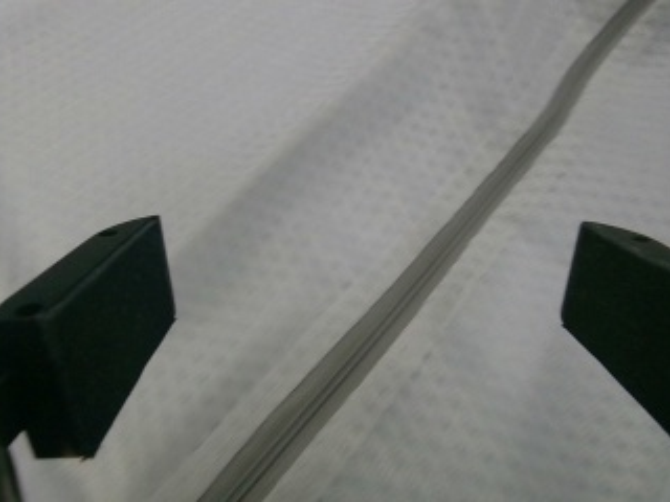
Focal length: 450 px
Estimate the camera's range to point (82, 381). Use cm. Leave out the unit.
6.9
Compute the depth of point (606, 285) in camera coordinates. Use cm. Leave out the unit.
8.5
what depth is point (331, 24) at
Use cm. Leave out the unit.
23.2
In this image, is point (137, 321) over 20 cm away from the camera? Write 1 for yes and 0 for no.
0
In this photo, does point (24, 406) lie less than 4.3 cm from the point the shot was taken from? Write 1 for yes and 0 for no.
0
